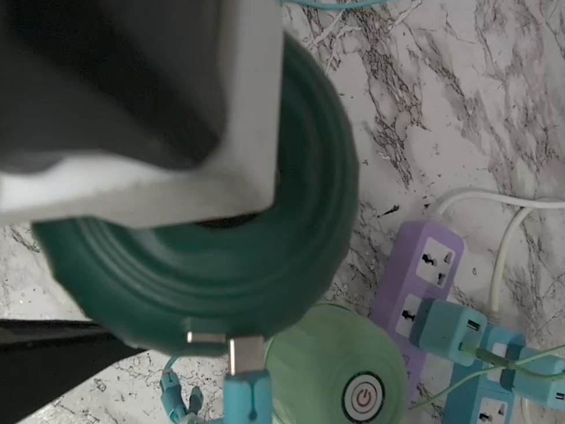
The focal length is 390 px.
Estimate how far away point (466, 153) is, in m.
0.390
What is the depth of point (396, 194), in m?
0.367
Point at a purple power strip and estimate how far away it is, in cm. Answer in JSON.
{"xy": [426, 252], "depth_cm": 34.2}
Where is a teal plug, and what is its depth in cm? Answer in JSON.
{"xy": [449, 326], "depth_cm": 30.1}
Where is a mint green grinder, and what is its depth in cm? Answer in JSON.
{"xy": [334, 358], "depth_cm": 22.4}
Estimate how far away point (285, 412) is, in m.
0.241
